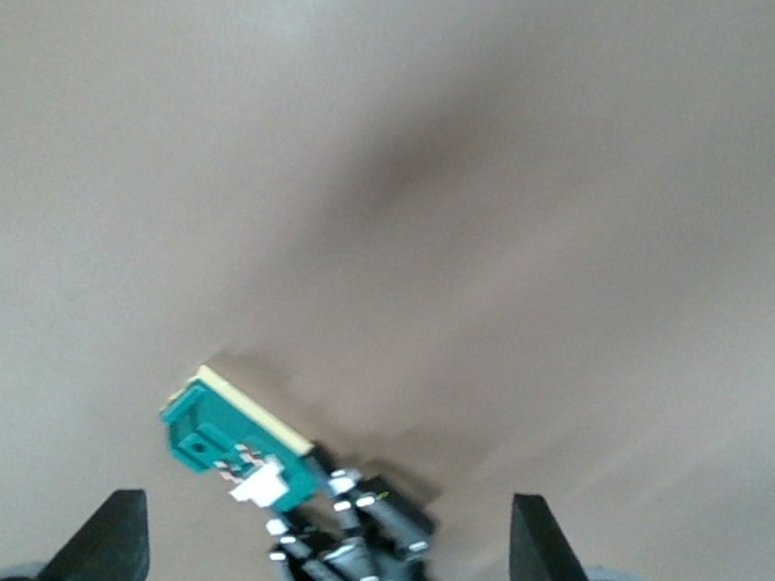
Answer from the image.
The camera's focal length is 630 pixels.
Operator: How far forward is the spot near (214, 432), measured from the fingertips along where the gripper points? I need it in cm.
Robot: 24.6
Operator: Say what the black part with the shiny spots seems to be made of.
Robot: It seems to be made of glossy black plastic or metal.
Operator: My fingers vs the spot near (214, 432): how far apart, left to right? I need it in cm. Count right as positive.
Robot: -9.4
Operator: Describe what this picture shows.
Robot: A teal and cream object joined to glossy black parts sits on a plain greyish-beige surface, with two dark gripper fingers at the bottom edge of the view.
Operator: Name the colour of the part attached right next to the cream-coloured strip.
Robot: Teal green.
